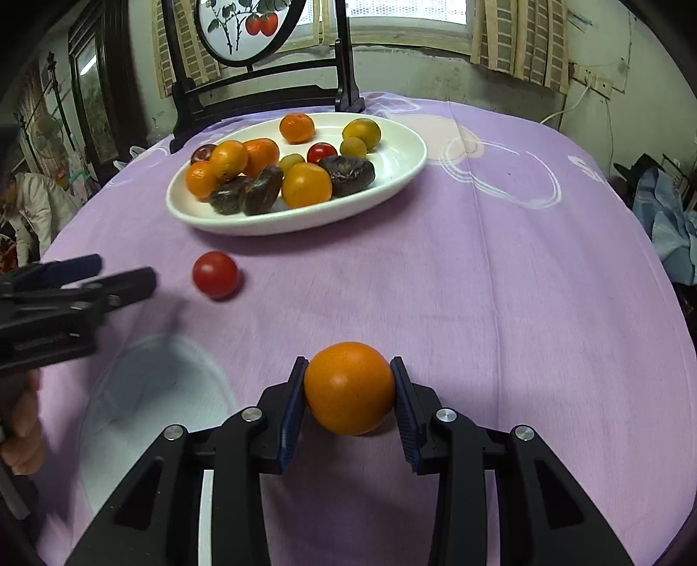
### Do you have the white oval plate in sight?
yes

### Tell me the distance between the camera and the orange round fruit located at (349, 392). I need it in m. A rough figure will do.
0.09 meters

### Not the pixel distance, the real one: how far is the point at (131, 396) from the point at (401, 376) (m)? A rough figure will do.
0.16 meters

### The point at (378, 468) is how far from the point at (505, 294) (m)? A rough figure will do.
0.12 meters

